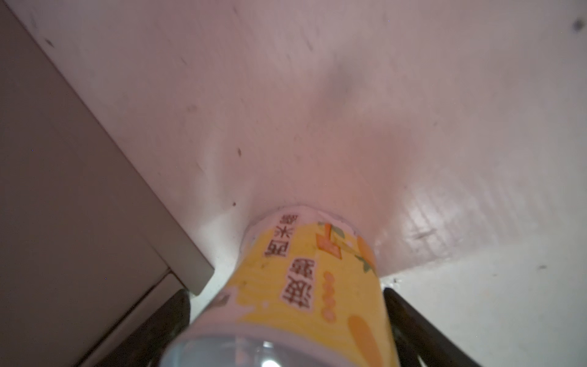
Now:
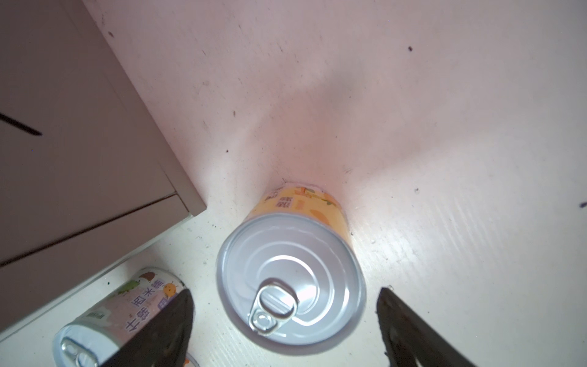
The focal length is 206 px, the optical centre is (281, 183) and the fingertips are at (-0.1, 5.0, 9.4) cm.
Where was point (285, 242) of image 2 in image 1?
out of view
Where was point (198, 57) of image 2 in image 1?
[177, 68]
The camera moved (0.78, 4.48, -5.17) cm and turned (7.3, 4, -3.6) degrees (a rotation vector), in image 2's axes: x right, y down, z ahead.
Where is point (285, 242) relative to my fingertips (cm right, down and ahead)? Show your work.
In image 1: out of view, so can't triangulate
Depth by eye ~ 9.7 cm
Right of the camera ~ 0.2 cm
Down from the camera ~ 2.6 cm
From the fingertips = (right, down, depth) - fingertips = (0.2, 2.6, 9.7) - (-0.1, 5.0, 9.4) = (0.3, -2.4, 0.3) cm
Between the fingers? no
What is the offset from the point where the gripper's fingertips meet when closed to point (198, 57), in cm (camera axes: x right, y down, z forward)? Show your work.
In image 1: (177, 68)
Lens distortion: small, but non-square pixels can throw off triangulation
Depth by eye ~ 14.7 cm
Right of the camera ~ -5.9 cm
Down from the camera ~ -8.5 cm
From the fingertips = (right, down, depth) - fingertips = (-5.9, -8.5, 14.7) - (-0.1, 5.0, 9.4) = (-5.8, -13.5, 5.3) cm
Between the fingers? no
